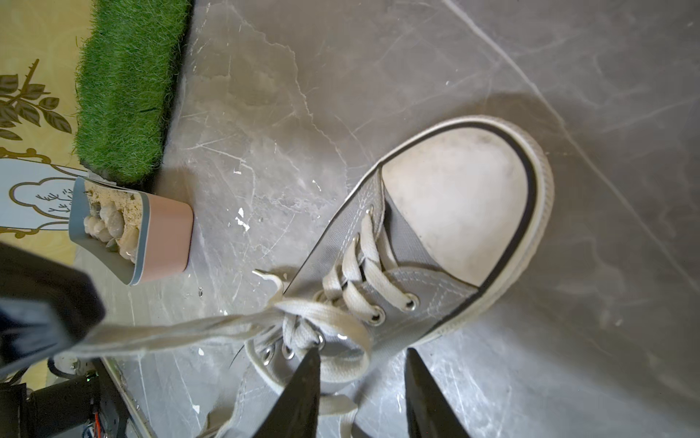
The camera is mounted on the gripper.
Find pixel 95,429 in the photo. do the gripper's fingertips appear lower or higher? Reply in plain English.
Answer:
In the photo, the gripper's fingertips appear higher than pixel 95,429.
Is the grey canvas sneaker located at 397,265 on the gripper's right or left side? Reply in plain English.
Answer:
To bring the tool in line with the grey canvas sneaker located at 397,265, nudge it right.
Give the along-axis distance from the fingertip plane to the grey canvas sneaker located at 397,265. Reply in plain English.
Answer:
The remaining forward travel before the fingers are even with the grey canvas sneaker located at 397,265 is 3 cm.
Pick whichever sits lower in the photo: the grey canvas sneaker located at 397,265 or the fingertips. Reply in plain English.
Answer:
The fingertips are lower in the photo.
